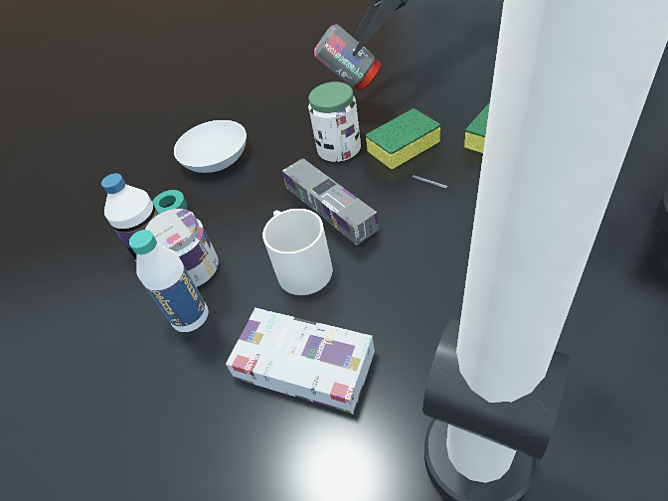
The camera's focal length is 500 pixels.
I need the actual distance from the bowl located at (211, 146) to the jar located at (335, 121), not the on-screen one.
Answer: Measured in 3D, the distance from the bowl located at (211, 146) to the jar located at (335, 121) is 11.5 inches.
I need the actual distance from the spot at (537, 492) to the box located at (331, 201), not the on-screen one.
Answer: Measured in 3D, the distance from the spot at (537, 492) to the box located at (331, 201) is 18.7 inches.
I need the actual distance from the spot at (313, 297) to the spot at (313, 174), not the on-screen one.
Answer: Measured in 3D, the distance from the spot at (313, 297) to the spot at (313, 174) is 9.0 inches.
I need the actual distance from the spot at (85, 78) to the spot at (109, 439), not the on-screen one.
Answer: Measured in 3D, the distance from the spot at (85, 78) to the spot at (109, 439) is 40.7 inches.
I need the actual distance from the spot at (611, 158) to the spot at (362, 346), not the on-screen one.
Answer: Measured in 3D, the distance from the spot at (611, 158) to the spot at (362, 346) is 16.8 inches.
